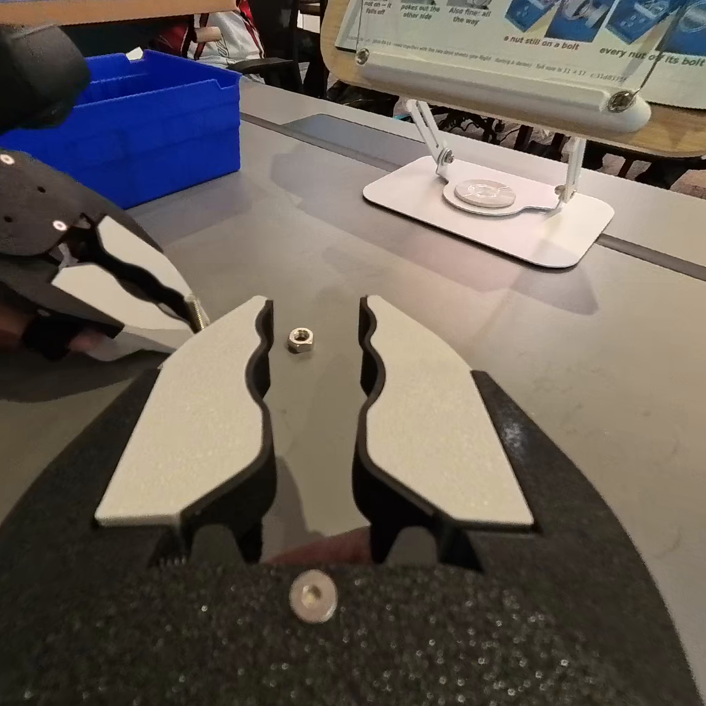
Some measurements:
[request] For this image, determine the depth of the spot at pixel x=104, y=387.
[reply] 0.228 m
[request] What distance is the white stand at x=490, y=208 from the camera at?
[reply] 0.398 m
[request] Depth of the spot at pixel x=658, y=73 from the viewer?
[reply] 0.233 m
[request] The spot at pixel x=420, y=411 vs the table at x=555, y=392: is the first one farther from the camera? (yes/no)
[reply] No
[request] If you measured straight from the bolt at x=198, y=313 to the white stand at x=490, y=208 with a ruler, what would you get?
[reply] 0.308 m
